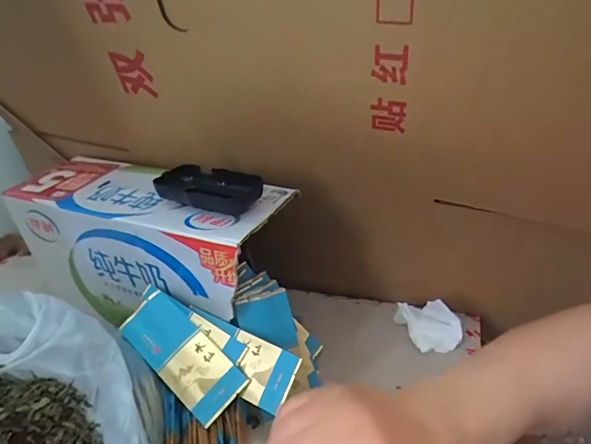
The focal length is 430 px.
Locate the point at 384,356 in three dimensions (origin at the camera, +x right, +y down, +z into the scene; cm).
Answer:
(10.1, 15.4, 48.6)

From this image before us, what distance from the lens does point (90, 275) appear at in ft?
1.712

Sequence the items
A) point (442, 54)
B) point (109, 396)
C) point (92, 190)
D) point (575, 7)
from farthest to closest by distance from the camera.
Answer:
point (92, 190)
point (109, 396)
point (442, 54)
point (575, 7)

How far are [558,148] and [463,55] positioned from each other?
0.338ft

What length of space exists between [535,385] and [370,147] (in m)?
0.300

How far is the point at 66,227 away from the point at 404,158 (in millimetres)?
401

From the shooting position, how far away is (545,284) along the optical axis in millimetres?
624

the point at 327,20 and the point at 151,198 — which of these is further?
the point at 151,198

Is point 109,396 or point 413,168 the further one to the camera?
point 413,168

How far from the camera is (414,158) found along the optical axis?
50.1cm

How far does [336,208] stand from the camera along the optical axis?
2.058 ft

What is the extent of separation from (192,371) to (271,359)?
0.075m

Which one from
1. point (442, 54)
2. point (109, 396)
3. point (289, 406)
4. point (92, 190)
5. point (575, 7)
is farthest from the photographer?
point (92, 190)

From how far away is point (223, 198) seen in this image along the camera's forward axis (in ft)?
1.377

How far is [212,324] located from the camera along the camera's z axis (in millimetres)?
426

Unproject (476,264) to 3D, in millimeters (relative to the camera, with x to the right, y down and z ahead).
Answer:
(273, 64, 643)

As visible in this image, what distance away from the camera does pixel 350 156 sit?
0.529m

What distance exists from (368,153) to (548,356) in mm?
289

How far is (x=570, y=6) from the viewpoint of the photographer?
0.172 m

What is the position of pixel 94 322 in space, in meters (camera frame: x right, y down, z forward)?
(-0.168, 0.084, 0.356)

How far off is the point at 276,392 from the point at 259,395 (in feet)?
0.053

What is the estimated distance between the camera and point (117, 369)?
0.344 m

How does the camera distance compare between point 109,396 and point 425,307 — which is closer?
point 109,396
